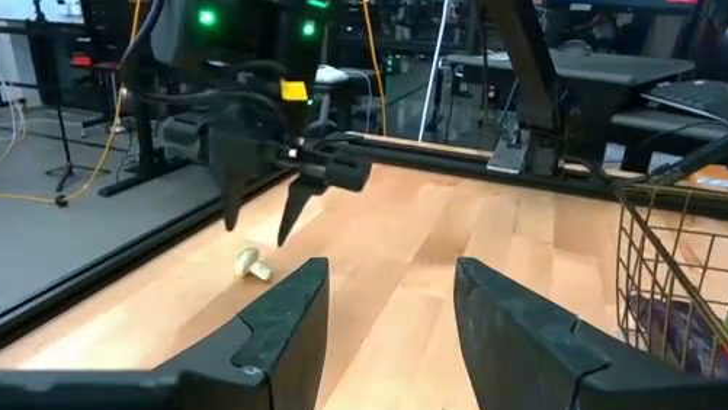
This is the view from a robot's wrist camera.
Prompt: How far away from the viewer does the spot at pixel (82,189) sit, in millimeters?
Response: 2821 millimeters.

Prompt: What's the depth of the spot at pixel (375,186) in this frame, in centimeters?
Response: 70.3 centimeters.

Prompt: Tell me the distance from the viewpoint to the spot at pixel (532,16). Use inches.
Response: 22.1 inches.

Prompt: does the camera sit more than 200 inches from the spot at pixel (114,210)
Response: No.

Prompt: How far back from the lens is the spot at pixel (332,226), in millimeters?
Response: 568 millimeters.

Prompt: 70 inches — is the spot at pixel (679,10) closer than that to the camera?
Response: Yes.

